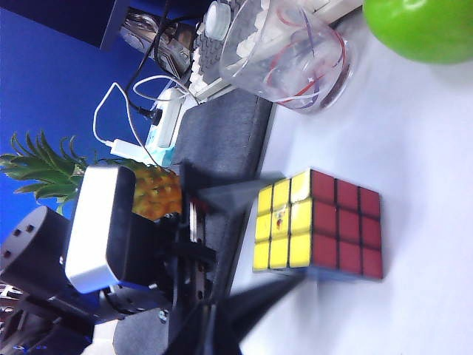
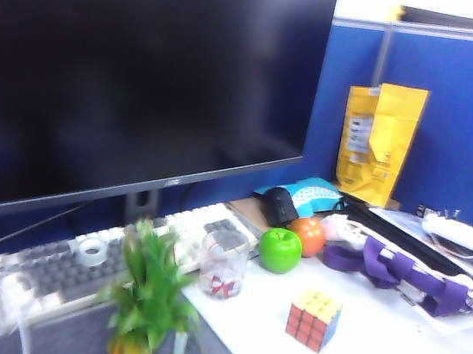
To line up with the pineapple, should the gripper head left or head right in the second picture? left
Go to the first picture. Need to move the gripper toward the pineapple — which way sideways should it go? left
